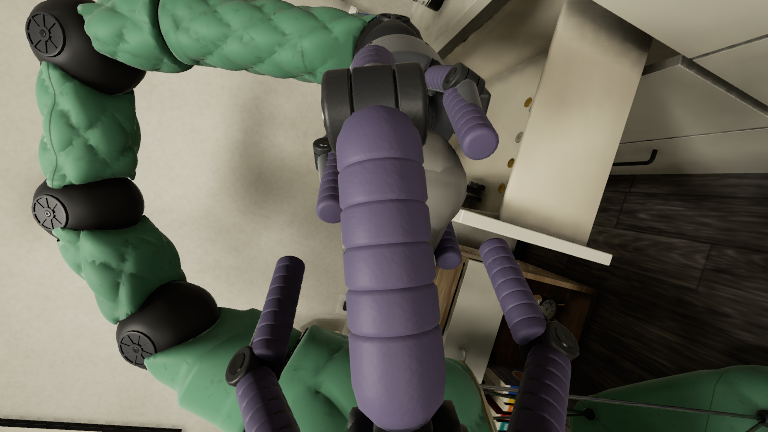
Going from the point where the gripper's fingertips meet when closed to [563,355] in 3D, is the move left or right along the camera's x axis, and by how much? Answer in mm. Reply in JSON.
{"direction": "right", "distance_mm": 61}

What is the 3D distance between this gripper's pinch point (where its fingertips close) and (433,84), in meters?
0.085

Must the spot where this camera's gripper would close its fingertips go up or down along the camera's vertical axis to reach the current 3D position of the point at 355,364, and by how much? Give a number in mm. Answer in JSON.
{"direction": "down", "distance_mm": 23}

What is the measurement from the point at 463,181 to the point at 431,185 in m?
0.017

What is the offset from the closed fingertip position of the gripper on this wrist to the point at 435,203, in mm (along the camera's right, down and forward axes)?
(19, -2, -13)

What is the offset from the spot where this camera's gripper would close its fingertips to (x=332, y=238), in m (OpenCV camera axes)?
(-0.205, 0.092, 1.071)

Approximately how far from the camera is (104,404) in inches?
42.26

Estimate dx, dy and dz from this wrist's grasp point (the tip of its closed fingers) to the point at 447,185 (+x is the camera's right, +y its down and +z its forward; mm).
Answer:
(24, -9, -13)

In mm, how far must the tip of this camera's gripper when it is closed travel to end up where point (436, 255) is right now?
44

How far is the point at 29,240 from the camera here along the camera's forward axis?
965 millimetres

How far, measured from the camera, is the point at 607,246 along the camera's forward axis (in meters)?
1.068

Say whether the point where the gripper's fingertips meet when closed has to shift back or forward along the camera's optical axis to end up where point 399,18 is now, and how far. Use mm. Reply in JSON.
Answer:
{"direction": "forward", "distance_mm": 163}

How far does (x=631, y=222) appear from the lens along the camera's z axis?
1013 millimetres

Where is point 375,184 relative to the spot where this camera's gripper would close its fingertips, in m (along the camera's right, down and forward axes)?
(-0.003, -0.001, -0.091)

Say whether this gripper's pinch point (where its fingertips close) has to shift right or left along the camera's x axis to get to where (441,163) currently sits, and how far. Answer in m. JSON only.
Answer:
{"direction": "right", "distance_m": 0.021}

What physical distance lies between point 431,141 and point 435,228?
3.6 centimetres

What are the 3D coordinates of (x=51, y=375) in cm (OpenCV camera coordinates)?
(-111.9, 53.7, 102.3)

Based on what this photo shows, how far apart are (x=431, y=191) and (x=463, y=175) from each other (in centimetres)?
1.9

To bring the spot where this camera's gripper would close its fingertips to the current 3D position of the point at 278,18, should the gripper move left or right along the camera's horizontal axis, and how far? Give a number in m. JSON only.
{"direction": "left", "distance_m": 0.104}

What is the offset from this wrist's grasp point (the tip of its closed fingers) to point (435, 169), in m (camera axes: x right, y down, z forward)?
(0.019, -0.015, -0.013)
